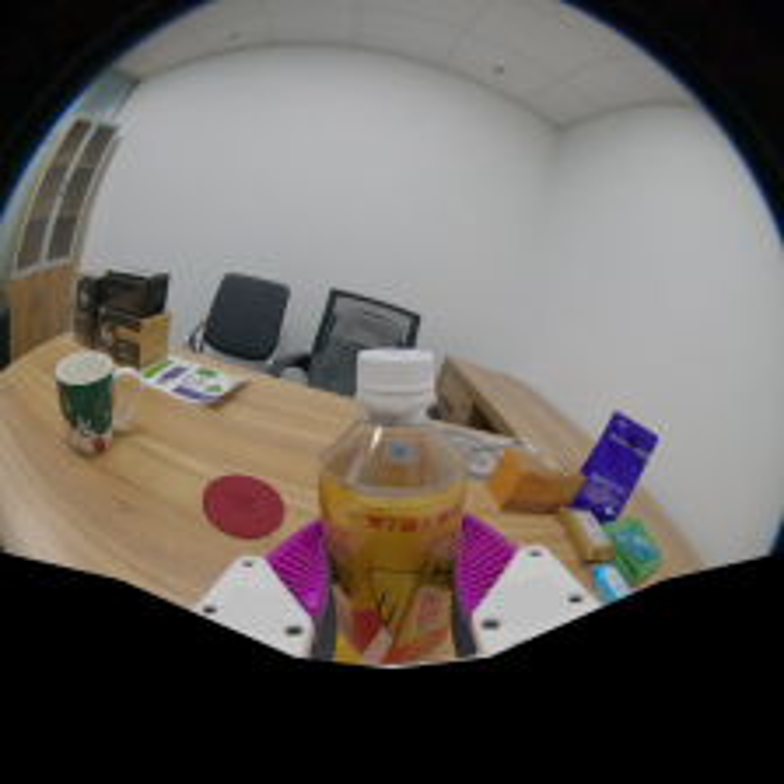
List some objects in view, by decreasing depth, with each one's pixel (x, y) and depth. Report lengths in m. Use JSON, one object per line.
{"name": "black office chair", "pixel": [243, 323], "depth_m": 1.284}
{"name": "black office chair", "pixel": [351, 323], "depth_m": 1.152}
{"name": "purple snack bag", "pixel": [610, 474], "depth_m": 0.427}
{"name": "orange box", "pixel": [519, 481], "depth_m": 0.388}
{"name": "brown snack package", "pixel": [586, 533], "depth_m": 0.346}
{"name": "blue small package", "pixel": [607, 579], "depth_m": 0.271}
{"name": "red round coaster", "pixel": [243, 505], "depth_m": 0.265}

